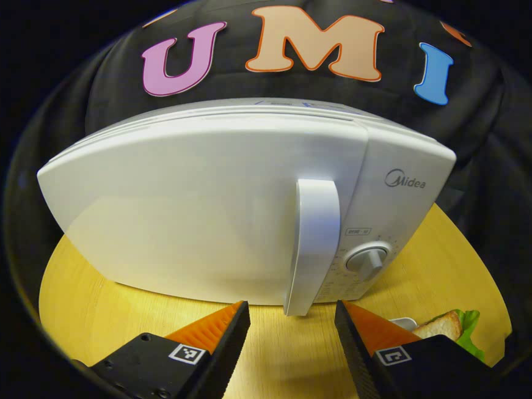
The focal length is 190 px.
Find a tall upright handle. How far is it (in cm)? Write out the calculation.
Position in the image: (314, 244)
Opposite edges: (296, 246), (336, 250)
Size in the image = √((336 - 296)² + (250 - 246)²) = 40 px
Actual size ≈ 2.0 cm
Depth = focal length · actual size / size in the image = 190 · 2.0 / 40 = 9.5 cm
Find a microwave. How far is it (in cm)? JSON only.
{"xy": [221, 208], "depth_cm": 10.8}
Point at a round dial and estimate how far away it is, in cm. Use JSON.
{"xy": [368, 258], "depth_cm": 14.4}
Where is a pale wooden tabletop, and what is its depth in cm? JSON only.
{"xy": [282, 360], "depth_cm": 18.0}
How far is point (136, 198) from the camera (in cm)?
9.6
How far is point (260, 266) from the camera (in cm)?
15.5
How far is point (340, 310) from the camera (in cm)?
13.2
